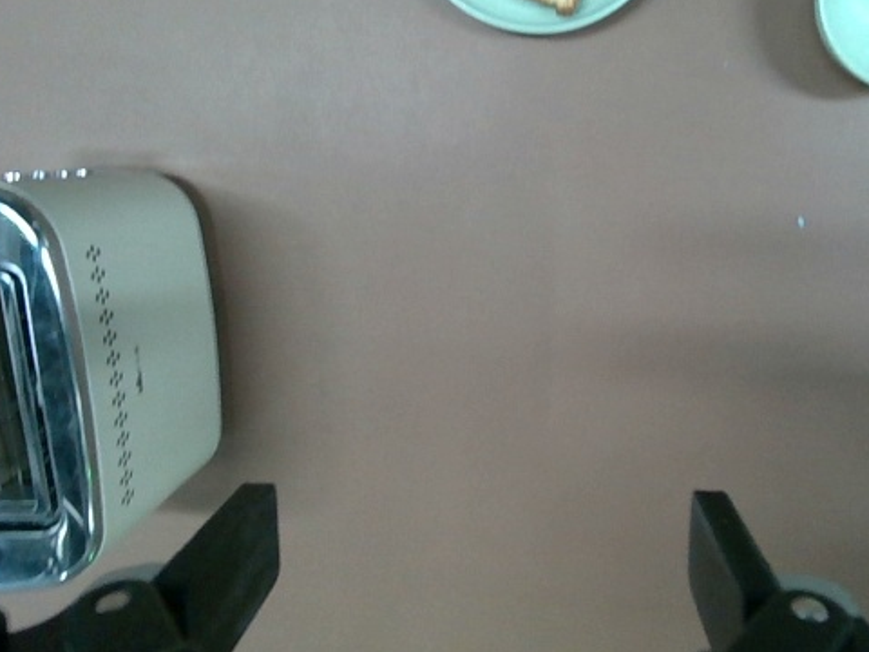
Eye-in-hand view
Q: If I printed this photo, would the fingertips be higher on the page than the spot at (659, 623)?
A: yes
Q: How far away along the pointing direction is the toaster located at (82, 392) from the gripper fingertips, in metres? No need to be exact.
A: 0.24
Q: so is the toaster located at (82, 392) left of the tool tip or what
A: yes
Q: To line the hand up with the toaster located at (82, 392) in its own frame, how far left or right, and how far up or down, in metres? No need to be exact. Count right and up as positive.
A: (-0.25, -0.03)
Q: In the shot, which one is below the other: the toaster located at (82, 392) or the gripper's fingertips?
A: the gripper's fingertips
